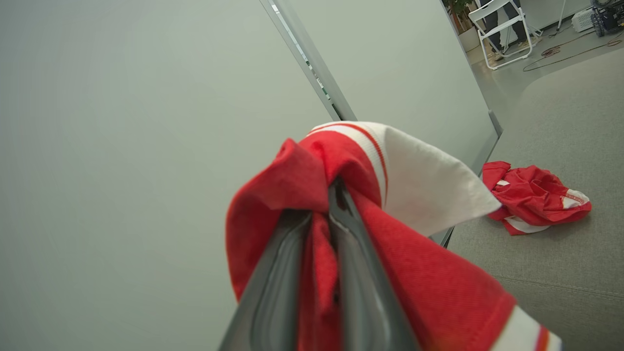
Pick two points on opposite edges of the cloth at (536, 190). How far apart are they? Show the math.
Physical span ≈ 12.0 cm
Edges: (532, 165), (543, 229)
Span in the image = sqrt((543 - 532)^2 + (229 - 165)^2) = 65 px
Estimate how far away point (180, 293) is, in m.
0.434
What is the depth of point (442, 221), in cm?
16.1
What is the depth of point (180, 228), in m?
0.440
